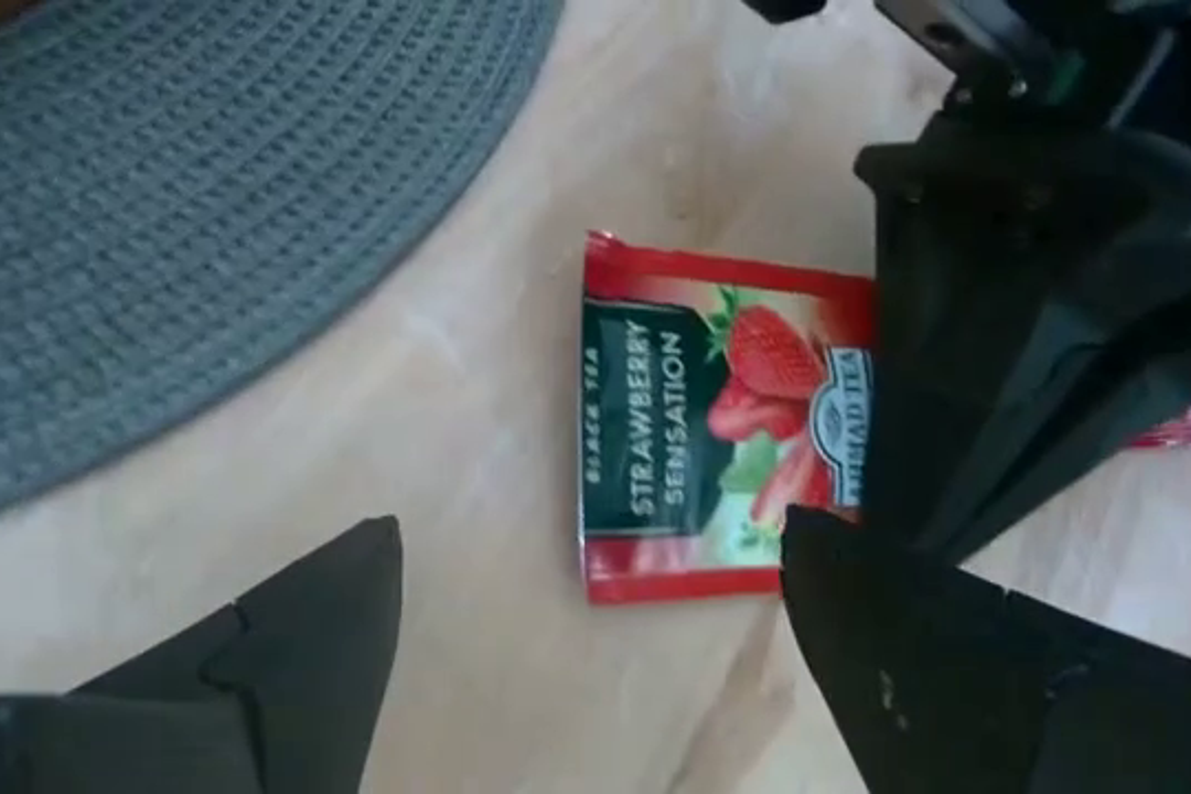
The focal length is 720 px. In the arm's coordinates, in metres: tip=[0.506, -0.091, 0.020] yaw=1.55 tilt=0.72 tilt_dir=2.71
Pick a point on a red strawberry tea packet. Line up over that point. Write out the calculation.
Red strawberry tea packet: at (704, 451)
Going straight down, the gripper lands at: (542, 541)
Gap right in the image ≈ 0.031 m
Gap up in the image ≈ 0.018 m
Image right, in the arm's axes = (cos(yaw), sin(yaw)) = (cos(1.55), sin(1.55)) = (0.021, 1.000)
Image up, in the arm's axes = (-sin(yaw), cos(yaw)) = (-1.000, 0.021)
Move = gap right × image right + gap up × image up = 0.031 × (0.021, 1.000) + 0.018 × (-1.000, 0.021) = (-0.017, 0.031) m
Target = tip + move = (0.506, -0.091) + (-0.017, 0.031) = (0.489, -0.060) m
Distance to move = √((-0.017)² + 0.031²) = 0.035 m
Lined up before moving (within 0.02 m)? 0.035 ≥ 0.02, so no
